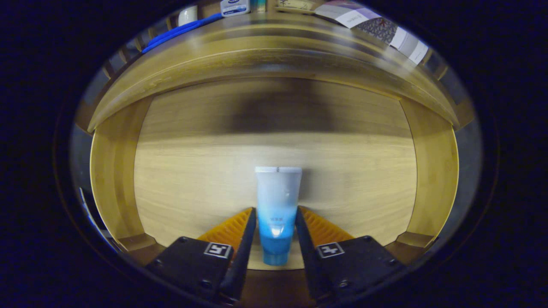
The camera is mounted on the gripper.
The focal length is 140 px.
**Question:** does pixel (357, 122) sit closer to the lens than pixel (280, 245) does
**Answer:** no

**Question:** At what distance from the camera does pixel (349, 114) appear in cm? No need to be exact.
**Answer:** approximately 17 cm

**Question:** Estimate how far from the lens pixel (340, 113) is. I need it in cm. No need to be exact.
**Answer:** approximately 17 cm

